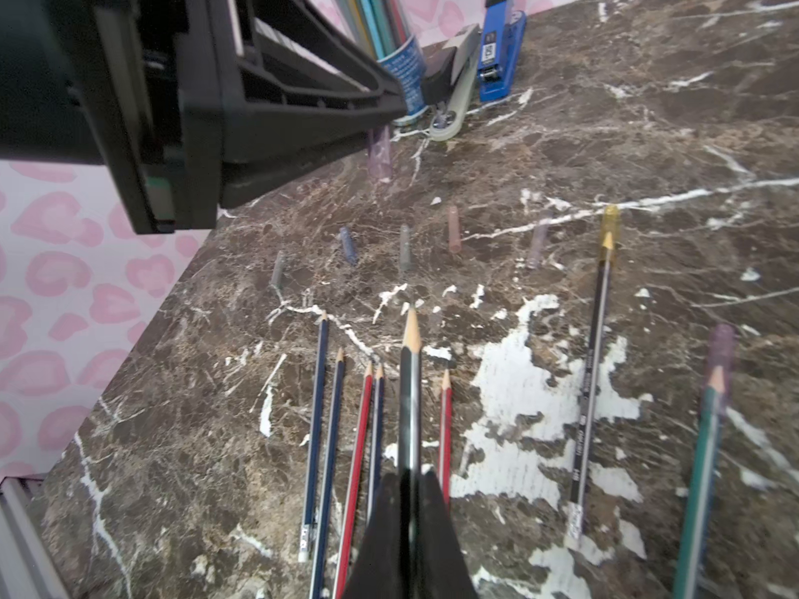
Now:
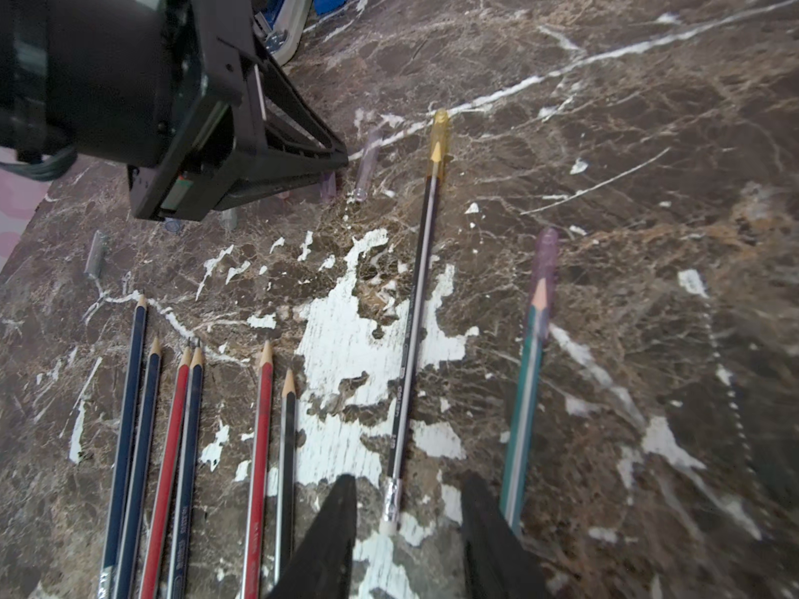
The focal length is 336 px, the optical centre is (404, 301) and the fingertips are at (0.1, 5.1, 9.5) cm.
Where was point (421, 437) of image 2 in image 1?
[598, 477]
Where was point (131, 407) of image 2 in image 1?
[319, 401]
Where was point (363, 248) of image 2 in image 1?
[533, 308]
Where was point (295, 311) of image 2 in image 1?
[469, 349]
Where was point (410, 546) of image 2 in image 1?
[590, 564]
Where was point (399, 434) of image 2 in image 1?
[583, 470]
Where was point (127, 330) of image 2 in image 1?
[309, 337]
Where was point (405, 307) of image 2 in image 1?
[578, 365]
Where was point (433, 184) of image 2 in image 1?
[607, 267]
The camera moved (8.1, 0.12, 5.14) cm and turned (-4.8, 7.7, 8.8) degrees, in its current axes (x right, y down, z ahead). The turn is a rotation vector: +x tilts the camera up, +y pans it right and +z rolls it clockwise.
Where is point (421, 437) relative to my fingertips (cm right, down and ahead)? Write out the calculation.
In image 1: (598, 477)
Lens distortion: small
Without the rotation = (598, 477) rotated by (4.8, -7.7, -8.8) degrees = (556, 408)
Parallax in x = 556 − 421 = 135 px
Pixels from centre = 556 − 404 = 152 px
Depth = (focal length × move right − pixels from centre × move ahead) ÷ parallax = (336 × 8.1 − 152 × 5.14) ÷ 135 = (2721.6 − 781.28) ÷ 135 = 1940.32 ÷ 135 = 14.4 cm
Right of the camera ≈ 0.7 cm
Down from the camera ≈ 5.5 cm
From the fingertips = (right, down, depth) − fingertips = (0.7, 5.5, 14.4) − (0.1, 5.1, 9.5) = (0.6, 0.4, 4.9) cm
Is that point where the fingertips would close? no
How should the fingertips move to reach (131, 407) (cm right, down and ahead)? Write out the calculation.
In image 1: (319, 401)
Lens distortion: small
Without the rotation = (319, 401) rotated by (4.8, -7.7, -8.8) degrees = (287, 390)
Parallax in x = 287 − 131 = 156 px
Pixels from centre = 287 − 404 = -117 px
Depth = (focal length × move right − pixels from centre × move ahead) ÷ parallax = (336 × 8.1 − (-117) × 5.14) ÷ 156 = (2721.6 − (-601.38)) ÷ 156 = 3322.98 ÷ 156 = 21.3 cm
Right of the camera ≈ -17.4 cm
Down from the camera ≈ 6.3 cm
From the fingertips = (right, down, depth) − fingertips = (-17.4, 6.3, 21.3) − (0.1, 5.1, 9.5) = (-17.5, 1.2, 11.8) cm
Is that point where the fingertips would close? no
